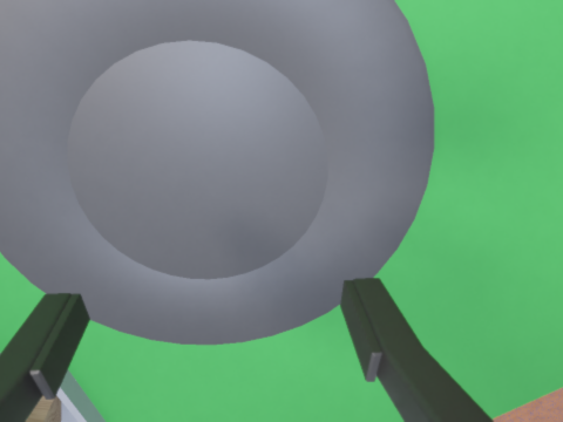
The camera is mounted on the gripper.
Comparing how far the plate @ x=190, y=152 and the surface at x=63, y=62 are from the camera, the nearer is the surface at x=63, y=62.
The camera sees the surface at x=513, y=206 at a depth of 24 centimeters.
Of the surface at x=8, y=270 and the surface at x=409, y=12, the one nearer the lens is the surface at x=409, y=12.
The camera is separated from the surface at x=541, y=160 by 23 centimeters.
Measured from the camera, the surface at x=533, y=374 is 34 centimeters away.
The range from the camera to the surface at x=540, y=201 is 24 centimeters.
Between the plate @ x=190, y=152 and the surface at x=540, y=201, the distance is 22 centimeters.
